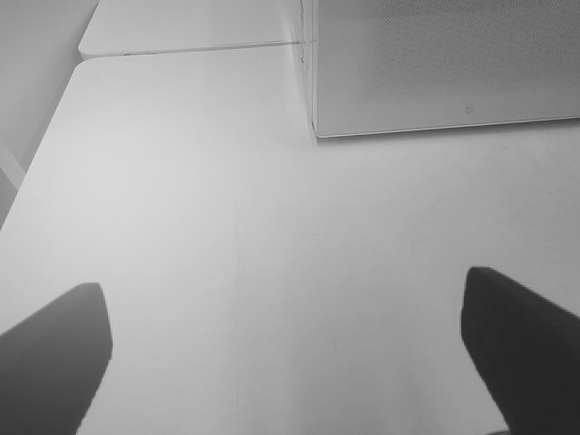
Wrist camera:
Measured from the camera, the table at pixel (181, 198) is 0.495 m away.
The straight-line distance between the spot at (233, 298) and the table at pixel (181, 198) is 0.127 m.
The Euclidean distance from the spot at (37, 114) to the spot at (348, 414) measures 0.523 m.
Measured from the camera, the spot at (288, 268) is 0.428 m away.
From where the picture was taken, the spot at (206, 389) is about 0.360 m away.
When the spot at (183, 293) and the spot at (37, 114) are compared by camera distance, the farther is the spot at (37, 114).
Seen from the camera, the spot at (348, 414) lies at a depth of 0.342 m.
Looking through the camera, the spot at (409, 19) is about 0.437 m away.
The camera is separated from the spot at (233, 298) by 0.411 m.
